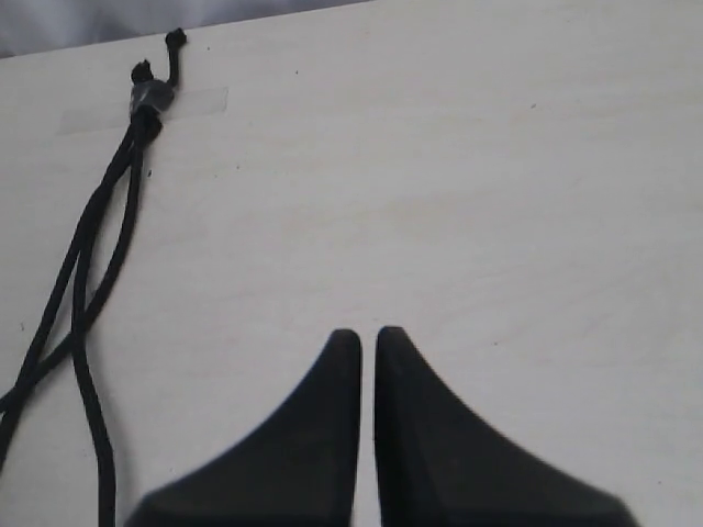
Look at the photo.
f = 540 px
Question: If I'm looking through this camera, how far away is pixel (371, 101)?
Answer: Roughly 393 millimeters from the viewpoint.

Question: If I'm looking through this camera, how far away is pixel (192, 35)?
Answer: Roughly 505 millimeters from the viewpoint.

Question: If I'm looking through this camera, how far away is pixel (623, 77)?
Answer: Roughly 357 millimeters from the viewpoint.

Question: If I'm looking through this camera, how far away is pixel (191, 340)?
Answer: Roughly 293 millimeters from the viewpoint.

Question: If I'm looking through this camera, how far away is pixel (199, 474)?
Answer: Roughly 61 millimeters from the viewpoint.

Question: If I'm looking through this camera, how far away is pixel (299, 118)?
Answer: Roughly 398 millimeters from the viewpoint.

